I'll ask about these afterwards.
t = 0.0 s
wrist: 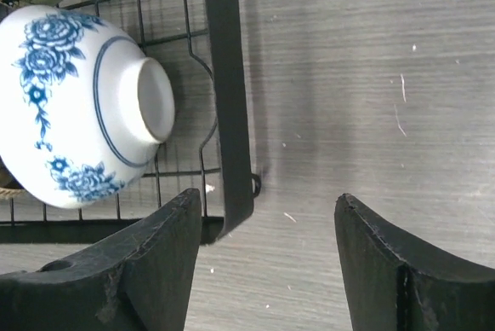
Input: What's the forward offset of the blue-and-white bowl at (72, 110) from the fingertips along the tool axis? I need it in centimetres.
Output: 4.7 centimeters
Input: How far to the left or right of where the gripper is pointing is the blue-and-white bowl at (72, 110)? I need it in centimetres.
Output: 9.3 centimeters left
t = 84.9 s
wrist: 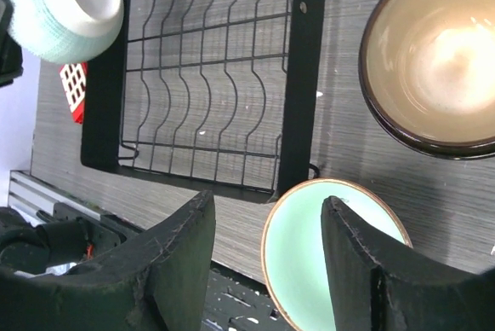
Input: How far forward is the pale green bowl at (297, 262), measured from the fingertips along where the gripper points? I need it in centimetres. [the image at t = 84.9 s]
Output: 4.3 centimeters
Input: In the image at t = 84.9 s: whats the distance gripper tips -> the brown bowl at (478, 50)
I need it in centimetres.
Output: 18.4 centimeters
